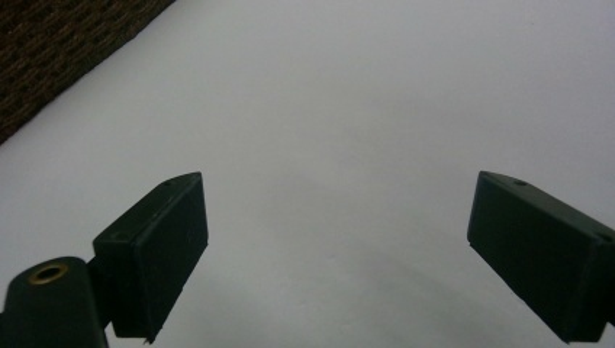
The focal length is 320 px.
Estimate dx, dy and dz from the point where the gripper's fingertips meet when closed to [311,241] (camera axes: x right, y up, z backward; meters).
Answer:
(-0.007, -0.030, -0.059)

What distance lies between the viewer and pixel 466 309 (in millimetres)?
138

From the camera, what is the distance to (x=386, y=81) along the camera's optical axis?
0.214 meters

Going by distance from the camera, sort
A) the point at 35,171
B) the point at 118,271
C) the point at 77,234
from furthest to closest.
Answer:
the point at 35,171 > the point at 77,234 > the point at 118,271

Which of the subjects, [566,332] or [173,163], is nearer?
[566,332]

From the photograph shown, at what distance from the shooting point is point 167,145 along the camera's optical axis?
9.27 inches

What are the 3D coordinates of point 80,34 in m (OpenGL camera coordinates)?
(-0.215, 0.132, -0.296)

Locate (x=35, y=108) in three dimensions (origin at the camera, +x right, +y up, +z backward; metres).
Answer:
(-0.256, 0.062, -0.295)

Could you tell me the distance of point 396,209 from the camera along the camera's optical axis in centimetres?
16.8

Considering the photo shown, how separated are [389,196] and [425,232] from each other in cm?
2.7

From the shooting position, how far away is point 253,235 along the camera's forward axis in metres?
0.181

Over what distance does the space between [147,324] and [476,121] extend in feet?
0.611

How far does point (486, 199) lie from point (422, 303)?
7.5 centimetres

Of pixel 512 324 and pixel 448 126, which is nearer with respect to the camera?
pixel 512 324

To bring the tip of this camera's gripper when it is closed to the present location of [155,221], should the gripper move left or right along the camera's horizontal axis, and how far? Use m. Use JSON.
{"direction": "left", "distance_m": 0.042}

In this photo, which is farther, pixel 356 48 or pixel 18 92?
pixel 18 92

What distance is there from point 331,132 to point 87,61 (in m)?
0.269

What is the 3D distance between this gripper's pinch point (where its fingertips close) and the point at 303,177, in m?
0.081

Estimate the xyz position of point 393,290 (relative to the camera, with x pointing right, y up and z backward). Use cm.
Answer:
(4.1, -5.6, -14.9)

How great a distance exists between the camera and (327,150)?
0.198 m

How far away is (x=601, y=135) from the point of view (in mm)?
160

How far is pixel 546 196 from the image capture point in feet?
0.256

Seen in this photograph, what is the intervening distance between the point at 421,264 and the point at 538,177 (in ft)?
0.246

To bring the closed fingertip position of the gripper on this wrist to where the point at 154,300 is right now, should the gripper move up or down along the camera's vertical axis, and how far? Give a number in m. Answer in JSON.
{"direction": "down", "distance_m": 0.021}

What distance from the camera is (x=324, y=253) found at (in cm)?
16.6

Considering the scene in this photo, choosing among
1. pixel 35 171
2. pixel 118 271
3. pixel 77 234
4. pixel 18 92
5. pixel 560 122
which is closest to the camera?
pixel 118 271

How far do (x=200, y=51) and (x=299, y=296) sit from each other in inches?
9.24
